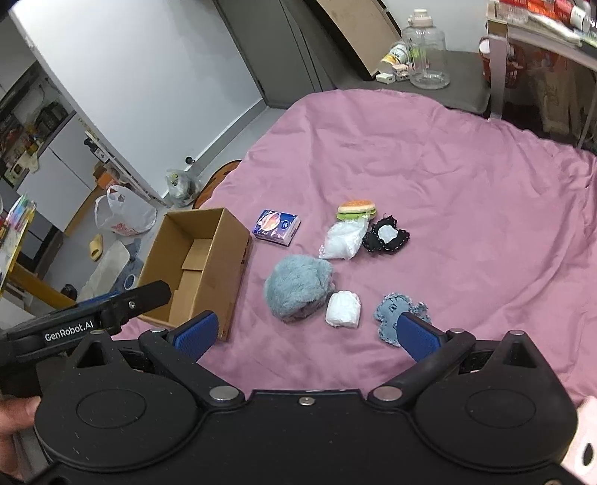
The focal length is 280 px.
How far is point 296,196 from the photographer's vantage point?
518 millimetres

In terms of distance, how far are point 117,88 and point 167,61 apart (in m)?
0.300

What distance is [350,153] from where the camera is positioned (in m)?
0.524

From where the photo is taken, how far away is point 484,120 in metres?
0.456

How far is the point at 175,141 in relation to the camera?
1337 mm

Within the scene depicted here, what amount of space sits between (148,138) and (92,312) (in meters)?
1.414

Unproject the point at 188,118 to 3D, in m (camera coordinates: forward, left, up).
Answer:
(1.332, 0.652, 0.706)

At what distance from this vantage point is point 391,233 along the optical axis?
38.5cm

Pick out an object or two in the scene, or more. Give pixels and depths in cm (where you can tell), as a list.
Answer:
- empty cardboard box (198,265)
- clear plastic bag (341,241)
- pink bedspread (448,179): 42.1 cm
- blue tissue pack (276,227): 47.0 cm
- fluffy grey-blue plush (297,286): 34.5 cm
- large clear water jug (428,56)

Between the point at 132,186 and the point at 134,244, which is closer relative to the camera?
the point at 134,244

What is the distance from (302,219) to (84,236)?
220.7 centimetres

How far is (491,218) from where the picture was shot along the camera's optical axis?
354 mm

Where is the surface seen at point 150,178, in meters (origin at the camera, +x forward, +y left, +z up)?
(1.307, 0.841, 0.362)

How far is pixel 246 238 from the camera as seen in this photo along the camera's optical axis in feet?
1.536

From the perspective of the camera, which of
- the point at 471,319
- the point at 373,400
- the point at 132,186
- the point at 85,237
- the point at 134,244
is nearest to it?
the point at 373,400

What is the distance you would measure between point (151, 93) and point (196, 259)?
1.136m

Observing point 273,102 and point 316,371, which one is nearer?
point 316,371

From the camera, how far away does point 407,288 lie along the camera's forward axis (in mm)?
354
